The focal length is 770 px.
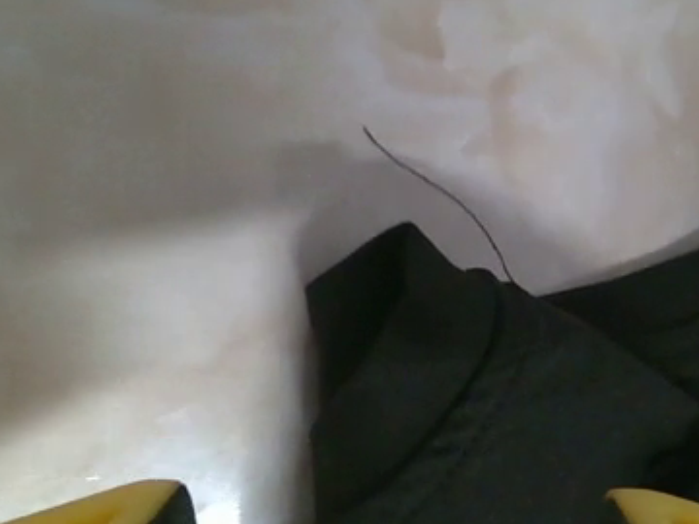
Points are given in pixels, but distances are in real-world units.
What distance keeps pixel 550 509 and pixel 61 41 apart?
113mm

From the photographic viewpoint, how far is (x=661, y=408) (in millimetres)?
151

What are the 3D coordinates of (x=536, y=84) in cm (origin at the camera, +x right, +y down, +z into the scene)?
(3.6, -3.4, 14.4)

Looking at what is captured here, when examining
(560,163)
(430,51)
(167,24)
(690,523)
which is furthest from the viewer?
(560,163)

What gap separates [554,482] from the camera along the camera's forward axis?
140mm

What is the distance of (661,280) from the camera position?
17.0cm

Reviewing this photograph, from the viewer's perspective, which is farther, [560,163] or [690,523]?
[560,163]

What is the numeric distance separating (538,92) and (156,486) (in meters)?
0.10

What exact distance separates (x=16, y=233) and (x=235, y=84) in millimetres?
37

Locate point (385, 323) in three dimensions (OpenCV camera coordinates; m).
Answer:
(0.006, 0.010, 0.123)

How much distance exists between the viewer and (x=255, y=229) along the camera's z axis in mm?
119

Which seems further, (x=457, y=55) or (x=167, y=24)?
(x=457, y=55)

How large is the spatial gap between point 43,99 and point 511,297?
7.7 cm

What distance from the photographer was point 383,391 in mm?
119

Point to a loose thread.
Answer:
(433, 185)

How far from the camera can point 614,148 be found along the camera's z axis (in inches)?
6.28

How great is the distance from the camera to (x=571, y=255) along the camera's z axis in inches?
6.25

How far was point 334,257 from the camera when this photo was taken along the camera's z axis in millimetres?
128
